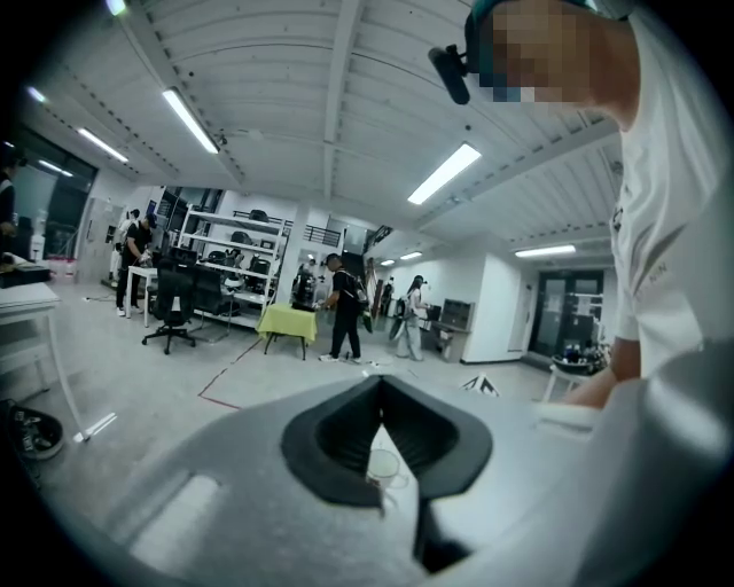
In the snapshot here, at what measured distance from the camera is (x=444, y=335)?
11.352ft

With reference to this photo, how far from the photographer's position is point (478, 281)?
349.6cm

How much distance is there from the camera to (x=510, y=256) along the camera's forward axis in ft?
11.881

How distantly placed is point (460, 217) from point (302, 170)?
319.0 centimetres

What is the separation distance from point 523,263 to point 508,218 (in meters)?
1.983

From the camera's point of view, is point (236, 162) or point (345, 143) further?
point (236, 162)

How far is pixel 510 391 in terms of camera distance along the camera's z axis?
7.556 feet

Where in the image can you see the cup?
(384, 464)

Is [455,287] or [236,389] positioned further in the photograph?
[455,287]

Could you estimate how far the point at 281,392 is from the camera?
146.8 centimetres

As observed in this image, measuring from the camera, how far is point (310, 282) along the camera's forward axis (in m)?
6.053

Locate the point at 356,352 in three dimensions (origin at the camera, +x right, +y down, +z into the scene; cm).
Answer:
(-27.4, 97.1, 268.1)

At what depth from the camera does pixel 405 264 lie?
247.69 inches

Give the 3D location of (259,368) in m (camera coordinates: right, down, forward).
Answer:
(-1.349, 0.911, 1.745)

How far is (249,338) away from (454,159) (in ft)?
12.042

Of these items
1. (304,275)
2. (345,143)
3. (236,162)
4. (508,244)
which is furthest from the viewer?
(304,275)

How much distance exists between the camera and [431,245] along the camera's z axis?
16.409 ft

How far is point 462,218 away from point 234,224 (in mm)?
4622
